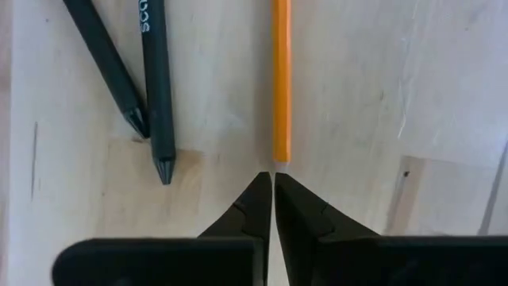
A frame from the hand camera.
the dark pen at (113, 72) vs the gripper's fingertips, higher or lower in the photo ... higher
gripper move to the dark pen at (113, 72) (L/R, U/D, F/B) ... 0.067 m to the left, 0.045 m up, 0.013 m forward
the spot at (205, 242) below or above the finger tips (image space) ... below
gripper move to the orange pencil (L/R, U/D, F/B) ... 0.001 m to the right, 0.068 m up, 0.018 m forward
